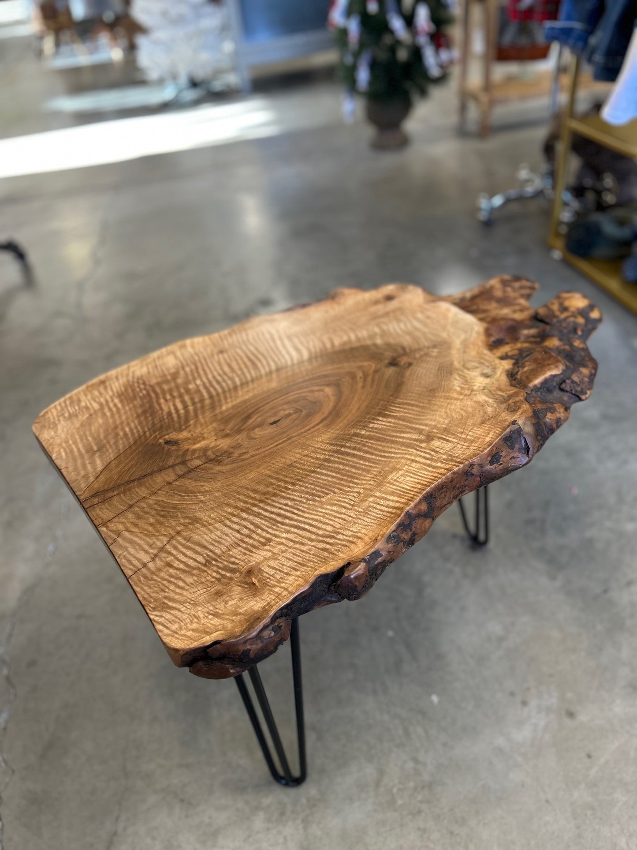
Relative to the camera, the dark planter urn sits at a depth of 500 centimetres.
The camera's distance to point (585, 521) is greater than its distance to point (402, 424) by 66 centimetres.
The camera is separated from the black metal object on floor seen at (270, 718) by 184 centimetres.
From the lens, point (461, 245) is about 388 centimetres away.
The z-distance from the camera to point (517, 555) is 241 centimetres.
